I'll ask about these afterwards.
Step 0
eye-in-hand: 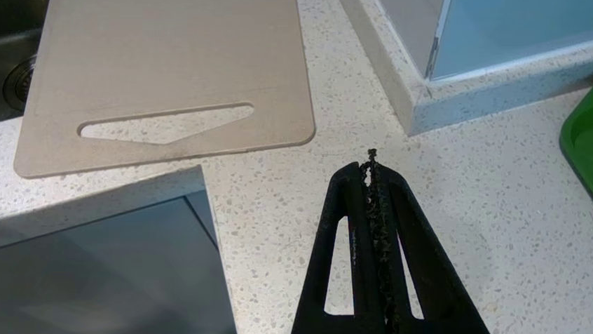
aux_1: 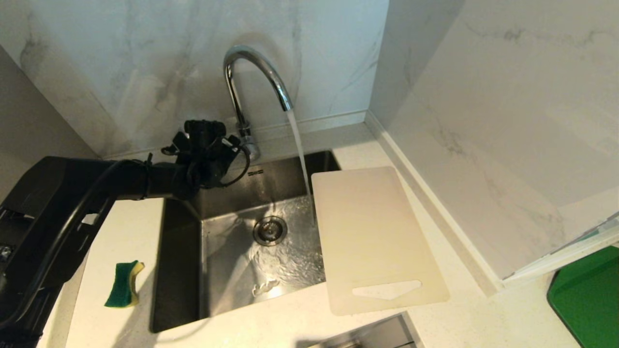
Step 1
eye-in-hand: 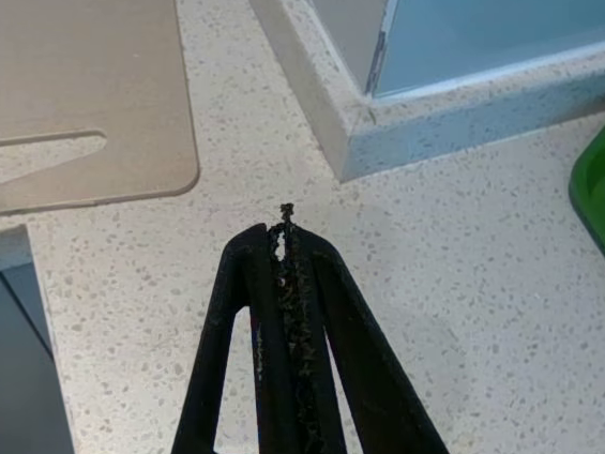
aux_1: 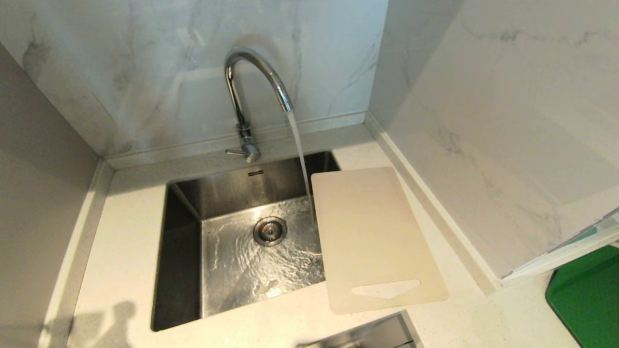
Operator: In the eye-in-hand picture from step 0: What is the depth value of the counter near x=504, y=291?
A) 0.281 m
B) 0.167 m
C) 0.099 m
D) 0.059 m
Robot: A) 0.281 m
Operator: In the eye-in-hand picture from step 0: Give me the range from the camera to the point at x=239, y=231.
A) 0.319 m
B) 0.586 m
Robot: A) 0.319 m
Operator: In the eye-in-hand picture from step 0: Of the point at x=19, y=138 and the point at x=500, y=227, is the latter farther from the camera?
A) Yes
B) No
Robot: B) No
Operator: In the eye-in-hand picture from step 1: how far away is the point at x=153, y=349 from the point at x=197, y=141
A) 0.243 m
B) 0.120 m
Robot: B) 0.120 m
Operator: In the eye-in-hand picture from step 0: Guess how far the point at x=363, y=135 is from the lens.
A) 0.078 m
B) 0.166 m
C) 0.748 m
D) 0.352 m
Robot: D) 0.352 m
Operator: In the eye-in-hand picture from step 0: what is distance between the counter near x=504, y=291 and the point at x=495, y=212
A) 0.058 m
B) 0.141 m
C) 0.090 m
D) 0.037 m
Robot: A) 0.058 m
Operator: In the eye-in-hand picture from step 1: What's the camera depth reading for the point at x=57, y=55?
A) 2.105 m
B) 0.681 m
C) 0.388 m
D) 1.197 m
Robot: C) 0.388 m
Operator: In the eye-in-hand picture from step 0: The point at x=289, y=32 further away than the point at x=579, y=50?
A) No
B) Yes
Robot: B) Yes
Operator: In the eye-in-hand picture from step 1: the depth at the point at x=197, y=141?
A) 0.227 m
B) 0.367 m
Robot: B) 0.367 m
